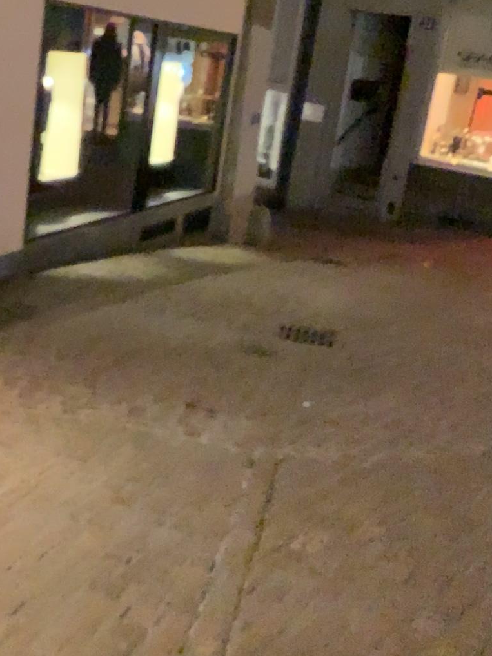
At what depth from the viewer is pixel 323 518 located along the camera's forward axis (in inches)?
143

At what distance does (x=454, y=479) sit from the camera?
164 inches

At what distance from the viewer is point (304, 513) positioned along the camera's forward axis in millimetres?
3667

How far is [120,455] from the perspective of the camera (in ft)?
13.2

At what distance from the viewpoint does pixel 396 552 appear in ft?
11.1

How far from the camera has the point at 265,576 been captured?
122 inches

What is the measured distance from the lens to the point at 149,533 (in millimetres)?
3317
